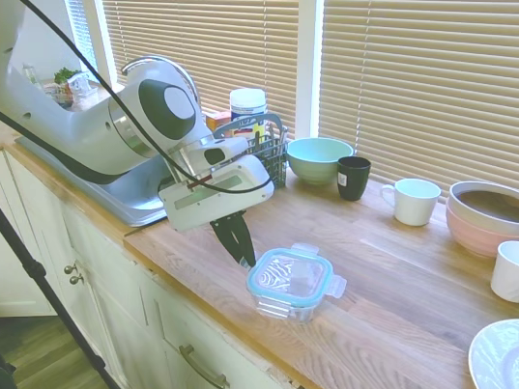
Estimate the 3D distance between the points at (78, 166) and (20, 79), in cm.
11.8
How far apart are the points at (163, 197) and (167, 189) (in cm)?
1.8
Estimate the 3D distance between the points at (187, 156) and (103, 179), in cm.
11.9
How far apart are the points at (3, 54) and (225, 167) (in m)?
0.29
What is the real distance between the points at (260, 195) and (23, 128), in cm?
30.6
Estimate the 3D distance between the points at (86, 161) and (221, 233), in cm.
23.4
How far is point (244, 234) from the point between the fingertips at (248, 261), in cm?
5.4
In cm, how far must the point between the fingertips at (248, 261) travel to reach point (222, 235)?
6.5
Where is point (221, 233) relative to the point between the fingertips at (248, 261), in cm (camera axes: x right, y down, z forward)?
-4.4, -4.9, -1.7
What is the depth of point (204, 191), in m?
0.60
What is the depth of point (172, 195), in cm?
63.0
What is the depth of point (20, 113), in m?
0.41
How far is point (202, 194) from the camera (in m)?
0.61
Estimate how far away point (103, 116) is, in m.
0.47
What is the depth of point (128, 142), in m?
0.47
